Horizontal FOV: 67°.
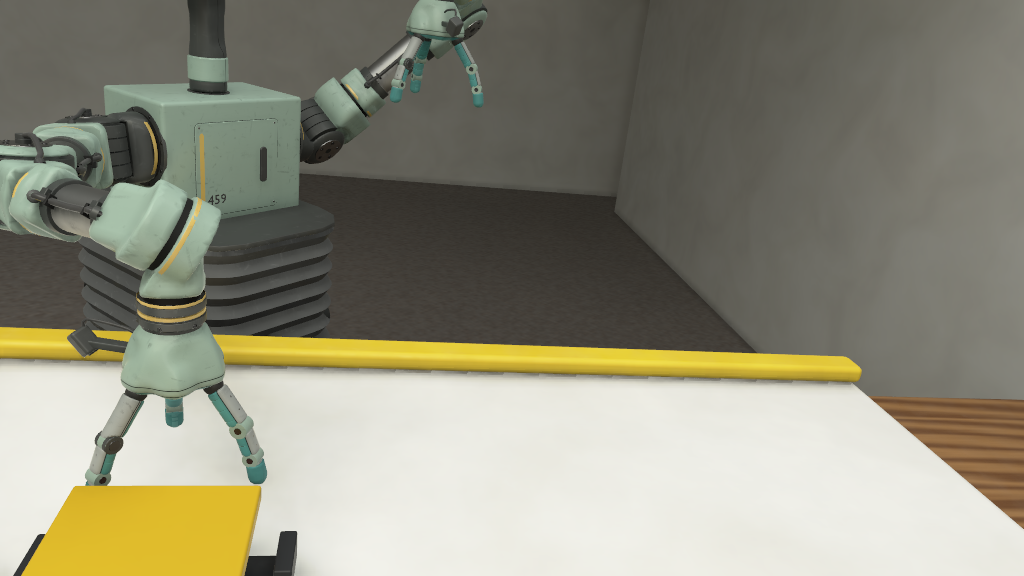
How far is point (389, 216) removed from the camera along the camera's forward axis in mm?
4771

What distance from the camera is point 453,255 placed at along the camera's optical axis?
422.1 cm

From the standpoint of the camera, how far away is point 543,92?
5580mm

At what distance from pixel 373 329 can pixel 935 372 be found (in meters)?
2.068

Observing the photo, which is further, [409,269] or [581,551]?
[409,269]

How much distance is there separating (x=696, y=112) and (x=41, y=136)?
12.056 feet

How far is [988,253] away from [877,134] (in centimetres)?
67.7

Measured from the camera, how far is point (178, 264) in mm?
662

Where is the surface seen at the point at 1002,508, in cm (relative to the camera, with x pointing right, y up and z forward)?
(81.5, -36.6, 127.9)

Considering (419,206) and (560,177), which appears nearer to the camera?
(419,206)

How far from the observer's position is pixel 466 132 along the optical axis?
18.363 ft

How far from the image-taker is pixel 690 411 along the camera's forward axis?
1.173m

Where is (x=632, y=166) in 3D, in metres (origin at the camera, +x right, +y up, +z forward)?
(0.814, 0.820, 5.198)

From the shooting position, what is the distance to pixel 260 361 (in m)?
1.140

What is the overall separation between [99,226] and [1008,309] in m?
2.266

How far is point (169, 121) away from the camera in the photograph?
47.22 inches

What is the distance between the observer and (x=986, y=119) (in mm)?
2237

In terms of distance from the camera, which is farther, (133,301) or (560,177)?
(560,177)

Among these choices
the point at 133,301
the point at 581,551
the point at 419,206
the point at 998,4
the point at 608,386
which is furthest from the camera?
the point at 419,206

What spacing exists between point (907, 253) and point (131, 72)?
4.780 meters

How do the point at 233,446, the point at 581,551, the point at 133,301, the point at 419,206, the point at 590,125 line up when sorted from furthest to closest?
the point at 590,125
the point at 419,206
the point at 133,301
the point at 233,446
the point at 581,551

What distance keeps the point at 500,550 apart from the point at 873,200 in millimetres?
2359

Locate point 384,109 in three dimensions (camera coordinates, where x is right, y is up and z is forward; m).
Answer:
(-0.902, 1.262, 5.443)
